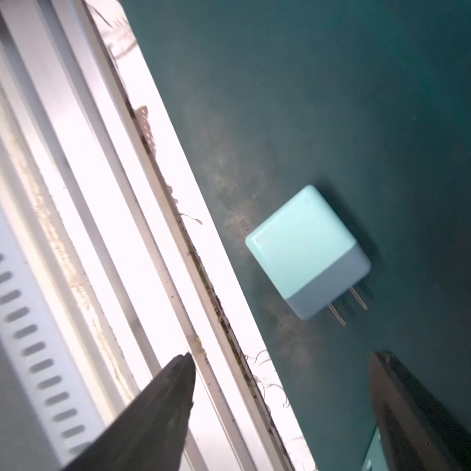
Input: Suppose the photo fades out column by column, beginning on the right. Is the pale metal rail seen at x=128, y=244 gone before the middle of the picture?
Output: no
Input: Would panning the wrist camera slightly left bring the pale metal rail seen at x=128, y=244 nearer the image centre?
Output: yes
